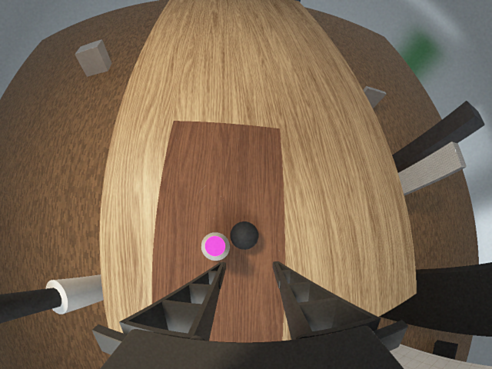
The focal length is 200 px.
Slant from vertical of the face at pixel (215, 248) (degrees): 90
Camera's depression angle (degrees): 70
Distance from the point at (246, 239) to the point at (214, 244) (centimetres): 9.1
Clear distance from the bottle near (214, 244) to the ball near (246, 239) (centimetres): 0.8
